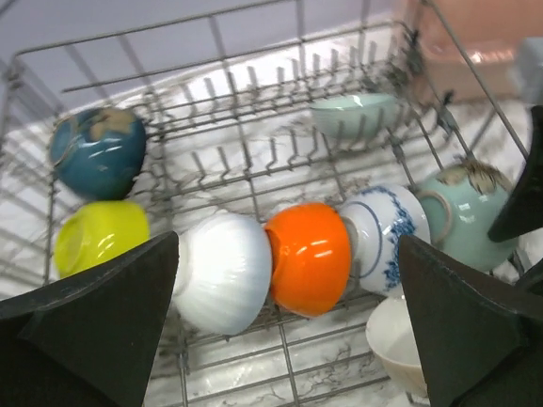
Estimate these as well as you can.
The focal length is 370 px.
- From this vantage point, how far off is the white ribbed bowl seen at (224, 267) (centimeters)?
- 32.0 cm
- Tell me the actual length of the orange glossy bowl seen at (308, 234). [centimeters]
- 10.8 cm
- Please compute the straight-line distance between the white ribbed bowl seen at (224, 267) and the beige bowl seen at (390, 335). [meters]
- 0.168 m
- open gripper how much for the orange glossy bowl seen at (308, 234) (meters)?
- 0.071 m
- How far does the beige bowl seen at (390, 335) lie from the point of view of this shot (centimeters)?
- 34.7 cm
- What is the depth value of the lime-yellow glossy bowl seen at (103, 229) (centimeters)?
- 35.9 cm
